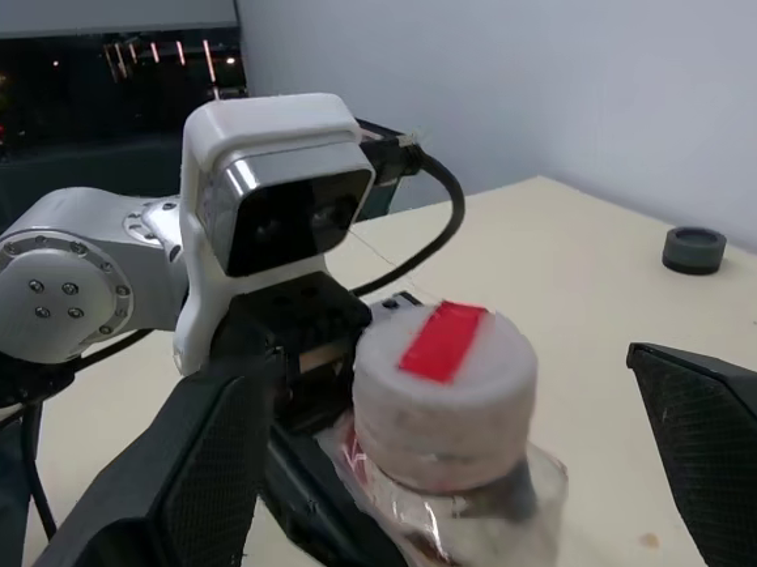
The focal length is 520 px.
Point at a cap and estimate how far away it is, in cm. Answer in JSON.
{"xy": [454, 437], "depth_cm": 10.2}
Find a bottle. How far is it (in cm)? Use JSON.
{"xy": [436, 456], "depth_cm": 10.4}
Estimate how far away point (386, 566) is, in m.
0.117
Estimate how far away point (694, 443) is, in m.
0.081
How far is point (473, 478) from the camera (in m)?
0.108
